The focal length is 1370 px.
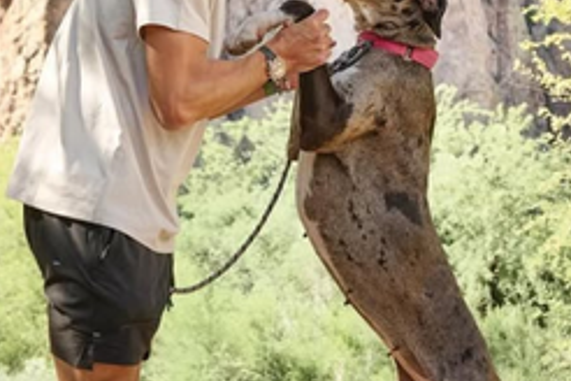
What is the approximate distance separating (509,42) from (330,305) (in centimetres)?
5788

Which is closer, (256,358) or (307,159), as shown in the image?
(307,159)

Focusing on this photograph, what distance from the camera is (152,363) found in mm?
11850

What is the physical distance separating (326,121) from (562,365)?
6899mm

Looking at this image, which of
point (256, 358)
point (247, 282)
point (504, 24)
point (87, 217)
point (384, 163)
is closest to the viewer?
point (87, 217)

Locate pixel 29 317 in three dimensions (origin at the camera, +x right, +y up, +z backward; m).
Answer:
(-2.75, -1.35, -14.75)

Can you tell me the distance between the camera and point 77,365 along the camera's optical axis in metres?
3.12

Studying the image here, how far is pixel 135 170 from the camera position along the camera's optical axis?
3.16 meters

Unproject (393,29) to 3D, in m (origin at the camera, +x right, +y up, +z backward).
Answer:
(0.30, 0.45, -3.81)

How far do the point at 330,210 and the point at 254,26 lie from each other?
57cm

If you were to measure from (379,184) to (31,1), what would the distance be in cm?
4752

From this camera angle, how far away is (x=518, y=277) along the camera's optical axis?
11.1 meters

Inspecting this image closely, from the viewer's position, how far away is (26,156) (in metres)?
3.26

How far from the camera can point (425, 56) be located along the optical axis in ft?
12.6

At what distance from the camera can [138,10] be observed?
307 cm

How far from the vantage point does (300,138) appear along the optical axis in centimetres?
365

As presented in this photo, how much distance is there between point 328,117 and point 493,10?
210 ft

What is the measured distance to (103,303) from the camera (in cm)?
311

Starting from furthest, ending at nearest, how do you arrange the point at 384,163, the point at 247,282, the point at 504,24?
the point at 504,24 > the point at 247,282 > the point at 384,163

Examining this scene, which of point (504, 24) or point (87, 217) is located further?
point (504, 24)

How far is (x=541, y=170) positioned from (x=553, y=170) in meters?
0.23

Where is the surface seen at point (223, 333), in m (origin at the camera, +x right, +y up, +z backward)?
(-0.47, -1.09, -10.54)

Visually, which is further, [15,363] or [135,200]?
[15,363]
